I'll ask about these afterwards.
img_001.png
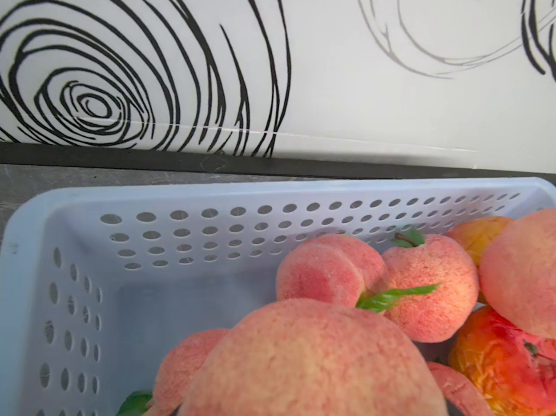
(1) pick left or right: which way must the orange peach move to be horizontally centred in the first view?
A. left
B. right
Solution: A.
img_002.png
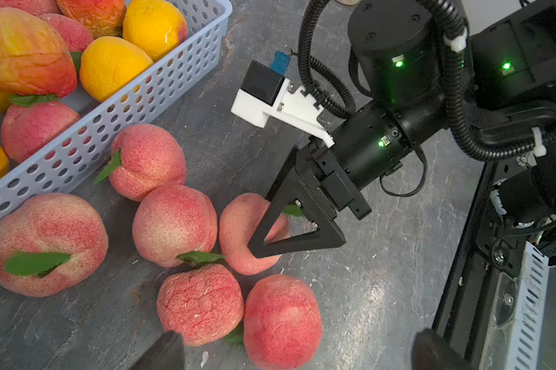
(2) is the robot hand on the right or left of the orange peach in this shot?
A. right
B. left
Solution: A.
